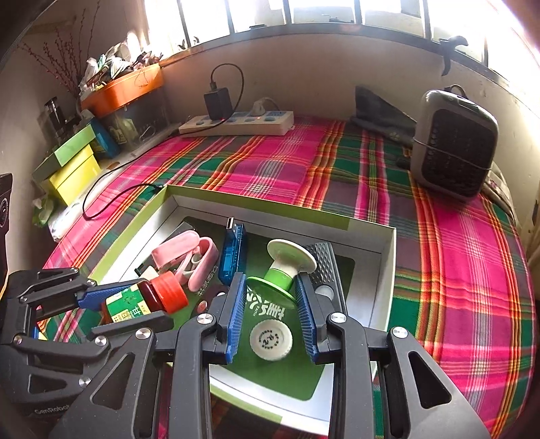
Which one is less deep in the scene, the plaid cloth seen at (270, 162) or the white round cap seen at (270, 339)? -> the white round cap
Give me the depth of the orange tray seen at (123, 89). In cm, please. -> 33.0 centimeters
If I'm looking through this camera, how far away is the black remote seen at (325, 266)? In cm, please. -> 13.9 centimeters
